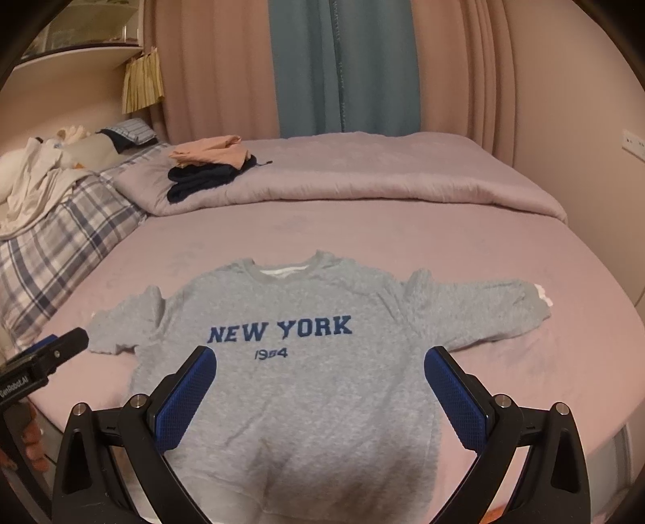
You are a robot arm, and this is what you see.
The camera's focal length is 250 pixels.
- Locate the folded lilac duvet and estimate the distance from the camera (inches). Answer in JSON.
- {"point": [363, 181], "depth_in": 24.9}
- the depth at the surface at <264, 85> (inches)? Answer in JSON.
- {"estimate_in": 41.8}
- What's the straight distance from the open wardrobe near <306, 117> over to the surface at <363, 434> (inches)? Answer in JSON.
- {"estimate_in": null}
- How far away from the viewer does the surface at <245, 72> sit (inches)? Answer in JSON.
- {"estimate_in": 39.2}
